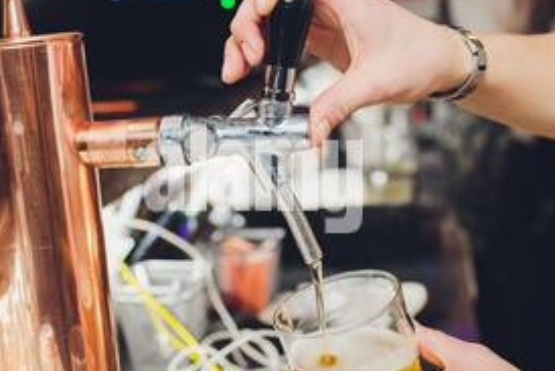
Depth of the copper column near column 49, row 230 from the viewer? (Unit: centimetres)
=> 67.2cm.
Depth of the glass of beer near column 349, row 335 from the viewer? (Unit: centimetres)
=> 73.3cm.
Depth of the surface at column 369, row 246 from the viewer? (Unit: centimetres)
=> 125.0cm.
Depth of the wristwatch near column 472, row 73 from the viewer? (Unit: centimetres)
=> 94.3cm.
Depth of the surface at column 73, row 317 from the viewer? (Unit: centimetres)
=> 68.1cm.
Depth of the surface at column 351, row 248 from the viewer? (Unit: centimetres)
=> 125.0cm.
